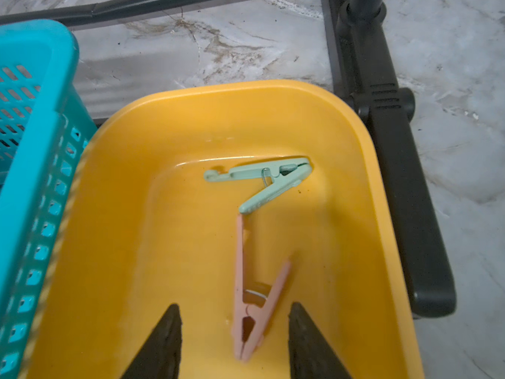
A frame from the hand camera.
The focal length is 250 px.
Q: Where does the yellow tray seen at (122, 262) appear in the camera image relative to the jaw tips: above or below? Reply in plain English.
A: In the camera image, the yellow tray seen at (122, 262) is above the jaw tips.
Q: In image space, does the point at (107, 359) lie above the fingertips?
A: No.
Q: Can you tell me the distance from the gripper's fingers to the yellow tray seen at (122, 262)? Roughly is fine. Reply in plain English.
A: About 4 inches from the yellow tray seen at (122, 262).
